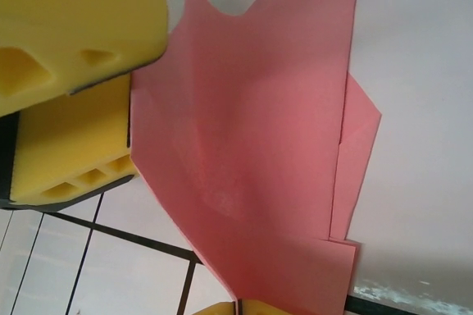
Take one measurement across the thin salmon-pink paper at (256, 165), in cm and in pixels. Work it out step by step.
Real span ≈ 6.1 cm
Endpoints: (137, 166), (339, 165)
Apparent span = √((339 − 137)² + (166 − 165)²) = 202 px
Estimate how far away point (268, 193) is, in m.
0.111
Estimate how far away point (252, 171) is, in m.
0.118
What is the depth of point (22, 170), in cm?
9.9
